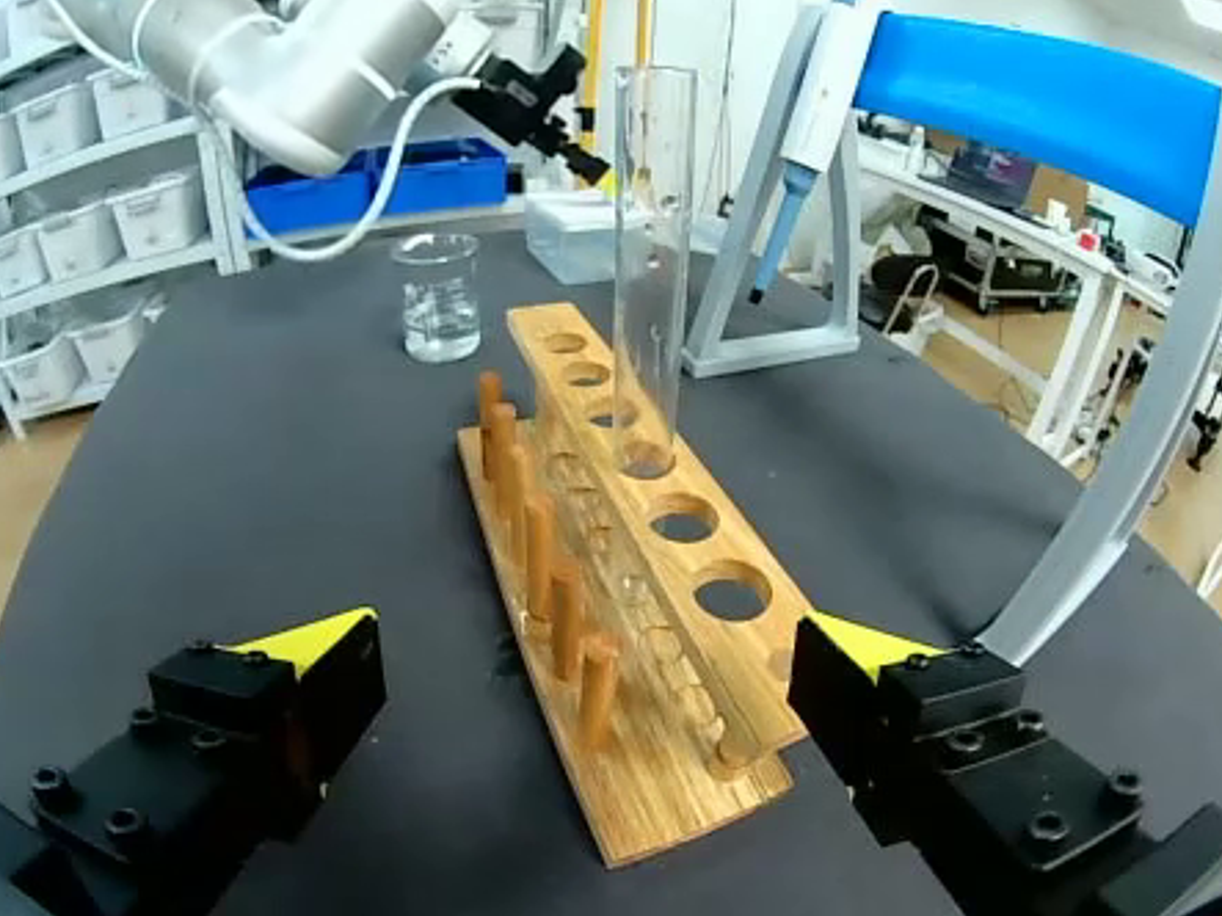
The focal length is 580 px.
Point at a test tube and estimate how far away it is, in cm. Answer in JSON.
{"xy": [655, 95], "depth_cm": 12.8}
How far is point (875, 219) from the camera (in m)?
2.855
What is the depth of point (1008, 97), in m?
0.188
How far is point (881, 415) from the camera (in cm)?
37.8
